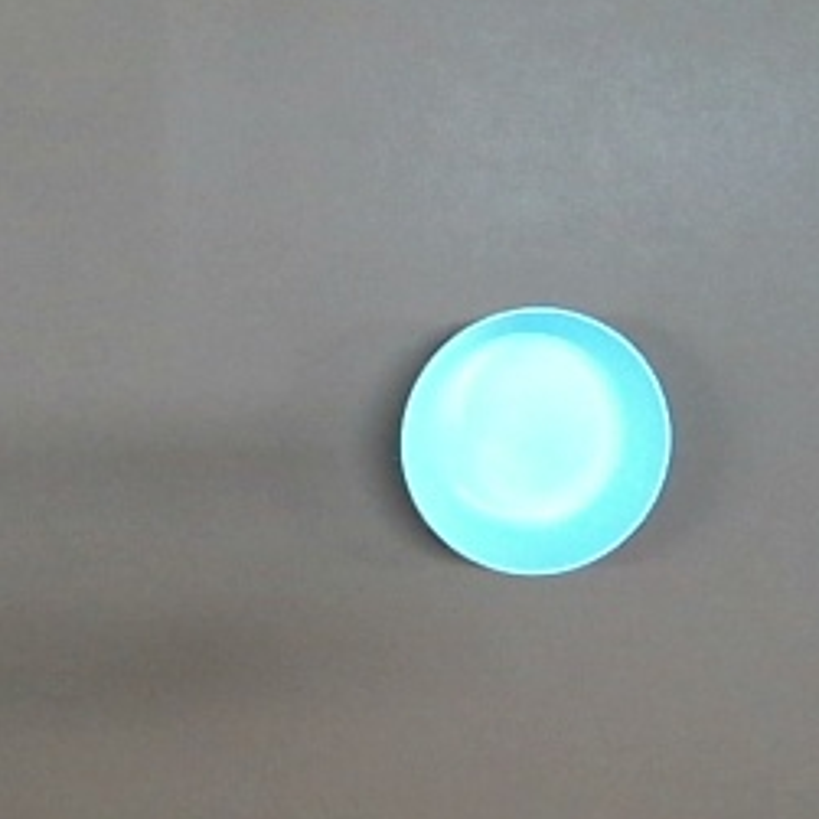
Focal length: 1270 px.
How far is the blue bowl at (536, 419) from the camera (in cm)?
58.3
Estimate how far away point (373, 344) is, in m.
0.603
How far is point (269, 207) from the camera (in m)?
0.592
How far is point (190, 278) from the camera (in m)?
0.599
